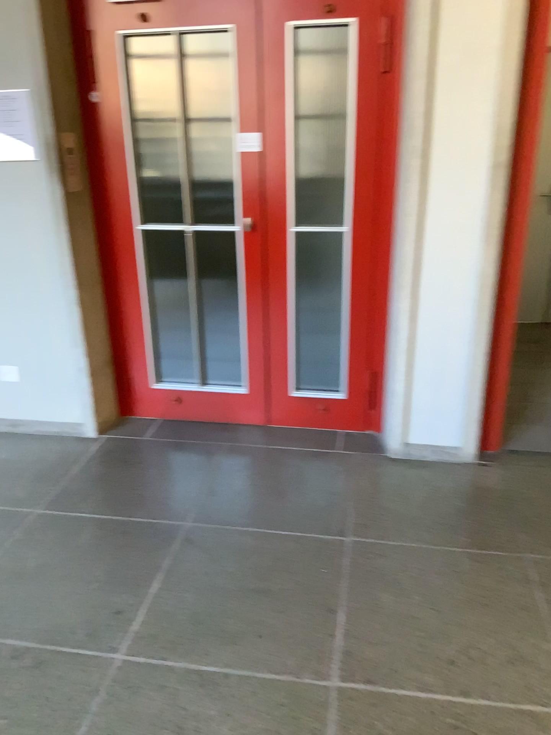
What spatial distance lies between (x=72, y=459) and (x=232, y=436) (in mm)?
815

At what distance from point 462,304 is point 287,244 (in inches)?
34.7

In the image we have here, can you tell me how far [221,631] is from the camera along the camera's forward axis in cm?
198

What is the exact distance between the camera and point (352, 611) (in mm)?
2057

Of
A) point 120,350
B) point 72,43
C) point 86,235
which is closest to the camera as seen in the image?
point 72,43

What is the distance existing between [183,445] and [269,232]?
3.82 ft

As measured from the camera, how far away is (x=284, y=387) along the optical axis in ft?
10.8

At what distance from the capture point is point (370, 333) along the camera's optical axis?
306cm

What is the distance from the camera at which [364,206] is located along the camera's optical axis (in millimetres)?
2875

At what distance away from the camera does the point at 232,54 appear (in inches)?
107

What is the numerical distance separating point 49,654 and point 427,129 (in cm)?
238

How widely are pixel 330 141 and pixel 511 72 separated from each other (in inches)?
31.6

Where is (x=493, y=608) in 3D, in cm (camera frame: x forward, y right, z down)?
(206, 74, 84)

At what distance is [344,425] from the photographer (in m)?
3.25

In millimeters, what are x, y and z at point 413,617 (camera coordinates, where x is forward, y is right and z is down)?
(2027, 460, 854)

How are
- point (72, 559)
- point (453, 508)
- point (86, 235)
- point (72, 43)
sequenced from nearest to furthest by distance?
point (72, 559) < point (453, 508) < point (72, 43) < point (86, 235)

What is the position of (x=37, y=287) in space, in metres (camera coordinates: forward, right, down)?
(3.05, -1.18, -0.36)

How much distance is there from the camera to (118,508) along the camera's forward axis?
2.64 meters

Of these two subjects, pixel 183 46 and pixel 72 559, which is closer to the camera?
pixel 72 559

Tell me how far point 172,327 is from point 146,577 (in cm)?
141

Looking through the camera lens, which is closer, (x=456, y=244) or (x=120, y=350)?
(x=456, y=244)

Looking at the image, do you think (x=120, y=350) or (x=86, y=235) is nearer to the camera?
(x=86, y=235)

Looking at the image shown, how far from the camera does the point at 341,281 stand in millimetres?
3012
